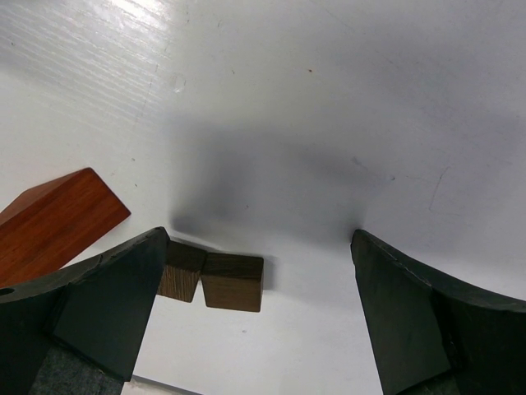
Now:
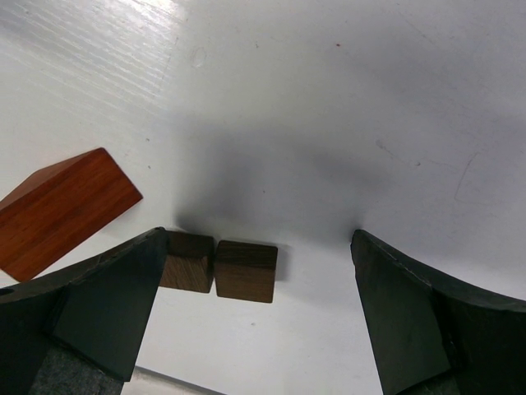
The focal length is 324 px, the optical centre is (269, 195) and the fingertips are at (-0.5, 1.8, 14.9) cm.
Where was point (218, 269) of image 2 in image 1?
[205, 281]
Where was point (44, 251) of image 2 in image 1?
[35, 269]
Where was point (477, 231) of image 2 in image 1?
[467, 231]
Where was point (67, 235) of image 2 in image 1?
[57, 253]
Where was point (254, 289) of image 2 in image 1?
[241, 299]
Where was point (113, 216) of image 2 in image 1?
[101, 232]
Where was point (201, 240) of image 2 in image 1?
[192, 251]
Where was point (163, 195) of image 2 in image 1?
[150, 210]
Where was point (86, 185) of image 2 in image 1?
[75, 204]
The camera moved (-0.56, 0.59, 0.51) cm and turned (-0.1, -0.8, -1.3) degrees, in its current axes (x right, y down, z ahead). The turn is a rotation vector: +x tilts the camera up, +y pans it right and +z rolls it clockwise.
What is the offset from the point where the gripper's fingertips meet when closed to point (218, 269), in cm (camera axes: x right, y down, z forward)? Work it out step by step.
In image 1: (205, 281)
Lens distortion: small
Corrected for the turn = (205, 281) rotated by (0.1, 0.8, 1.3) degrees = (208, 279)
Disparity in x = 208 − 218 = -10 px
Pixels from centre = 208 − 269 = -61 px
Depth = (focal length × move right − pixels from centre × move ahead) ÷ disparity = (324 × (-0.56) − (-61) × 0.51) ÷ (-10) = (-181.44 − (-31.11)) ÷ (-10) = -150.33 ÷ (-10) = 15.0 cm
Right of the camera = (x − centre x) × depth ÷ focal length = (218 − 269) × 15.0 ÷ 324 = -2.4 cm
Down from the camera = (y − centre y) × depth ÷ focal length = (269 − 195) × 15.0 ÷ 324 = 3.4 cm
Offset = (right, down, depth) − fingertips = (-2.4, 3.4, 15.0) − (-0.5, 1.8, 14.9) = (-1.9, 1.6, 0.1) cm
If I closed now, would that point be between the fingertips? maybe
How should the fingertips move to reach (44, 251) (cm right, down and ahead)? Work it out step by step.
In image 1: (35, 269)
Lens distortion: too large to triangulate
Estimated depth ≈ 13.0 cm
Right of the camera ≈ -9.2 cm
Down from the camera ≈ 2.3 cm
Offset = (right, down, depth) − fingertips = (-9.2, 2.3, 13.0) − (-0.5, 1.8, 14.9) = (-8.7, 0.5, -1.9) cm
If I closed now, would that point be between the fingertips? no
